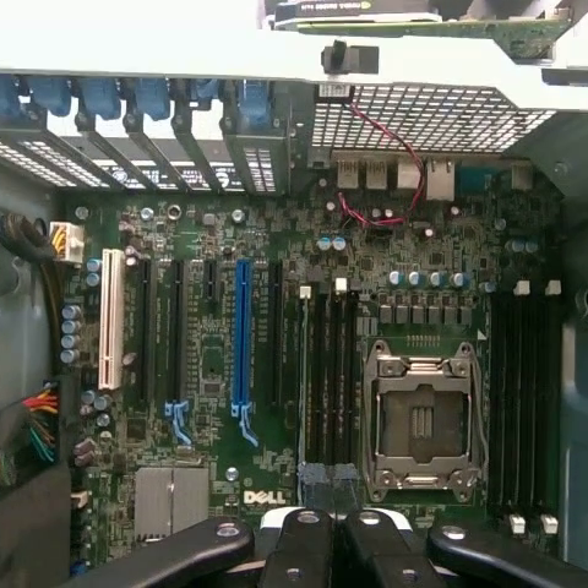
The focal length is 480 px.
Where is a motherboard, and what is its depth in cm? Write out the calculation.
Position in the image: (293, 355)
Endpoints: (81, 380), (492, 350)
Apparent size = sqrt((492 - 81)^2 + (380 - 350)^2) = 412 px
True size: about 26.6 cm
Depth = focal length * true size / apparent size = 480 * 26.6 / 412 = 31.0 cm
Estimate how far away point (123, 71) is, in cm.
16.4
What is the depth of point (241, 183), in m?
0.283
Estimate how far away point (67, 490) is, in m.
0.281
